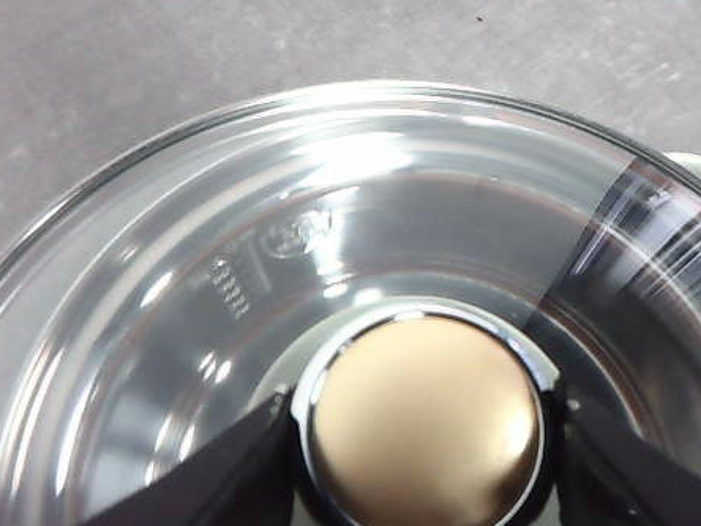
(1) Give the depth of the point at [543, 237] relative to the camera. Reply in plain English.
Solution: The point at [543, 237] has a depth from the camera of 18.9 cm.
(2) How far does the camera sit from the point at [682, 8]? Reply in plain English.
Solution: In this image, the depth of the point at [682, 8] is roughly 43.5 cm.
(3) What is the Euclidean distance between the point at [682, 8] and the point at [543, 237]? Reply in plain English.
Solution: The real-world distance between the point at [682, 8] and the point at [543, 237] is approximately 33.0 cm.
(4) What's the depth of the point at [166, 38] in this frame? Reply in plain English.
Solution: By my estimate, the point at [166, 38] is 44.2 cm from the camera.
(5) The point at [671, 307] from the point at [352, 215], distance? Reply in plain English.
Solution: The direct distance between the point at [671, 307] and the point at [352, 215] works out to 8.6 cm.
